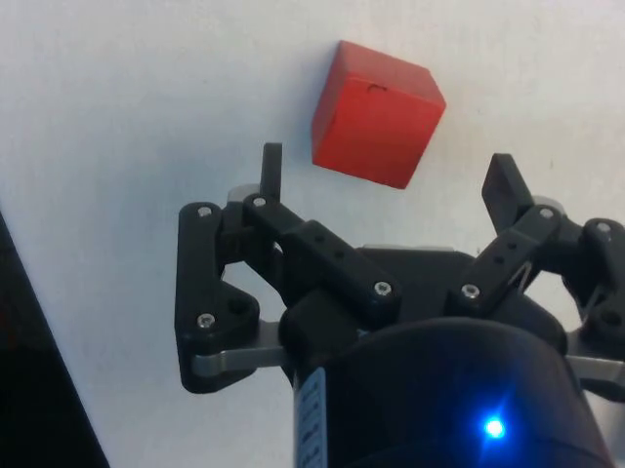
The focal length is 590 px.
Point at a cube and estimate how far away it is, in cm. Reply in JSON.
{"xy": [376, 114], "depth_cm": 27.7}
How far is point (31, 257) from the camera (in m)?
0.380
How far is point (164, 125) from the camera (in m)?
0.331
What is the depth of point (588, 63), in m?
0.317
